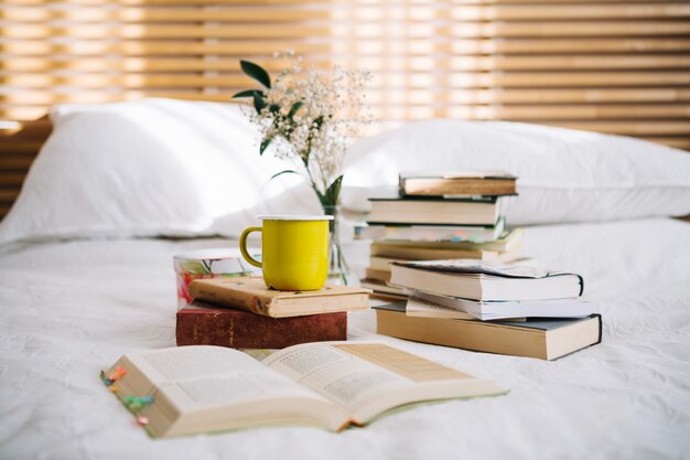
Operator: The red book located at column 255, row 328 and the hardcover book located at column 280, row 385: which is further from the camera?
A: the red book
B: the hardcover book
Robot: A: the red book
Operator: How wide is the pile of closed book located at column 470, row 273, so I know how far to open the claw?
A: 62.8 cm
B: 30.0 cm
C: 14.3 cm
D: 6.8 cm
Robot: B: 30.0 cm
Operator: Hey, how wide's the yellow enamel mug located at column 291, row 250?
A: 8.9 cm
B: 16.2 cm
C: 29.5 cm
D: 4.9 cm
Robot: A: 8.9 cm
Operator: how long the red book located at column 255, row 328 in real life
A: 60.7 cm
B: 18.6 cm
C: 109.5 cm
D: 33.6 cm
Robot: B: 18.6 cm
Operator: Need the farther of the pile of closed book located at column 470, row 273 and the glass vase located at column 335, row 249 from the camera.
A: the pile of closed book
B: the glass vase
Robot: B: the glass vase
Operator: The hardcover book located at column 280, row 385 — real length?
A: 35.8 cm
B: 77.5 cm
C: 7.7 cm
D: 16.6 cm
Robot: A: 35.8 cm
